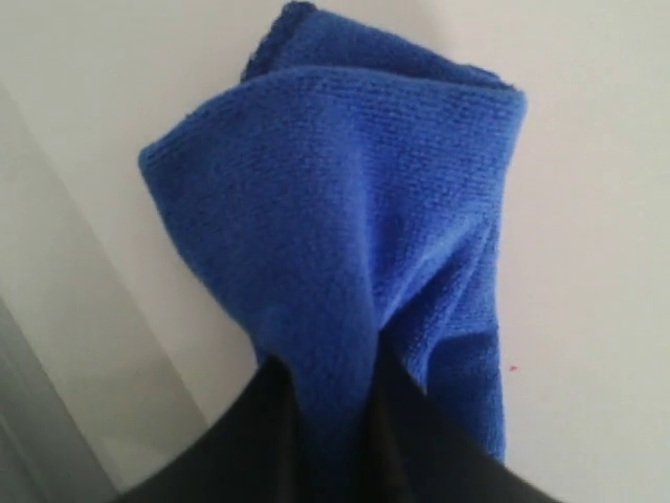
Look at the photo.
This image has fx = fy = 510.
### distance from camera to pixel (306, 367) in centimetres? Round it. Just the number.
9

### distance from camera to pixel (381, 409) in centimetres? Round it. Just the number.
8

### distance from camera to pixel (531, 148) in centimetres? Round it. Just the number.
14

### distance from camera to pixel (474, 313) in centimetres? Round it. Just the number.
13

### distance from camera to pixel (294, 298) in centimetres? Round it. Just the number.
9

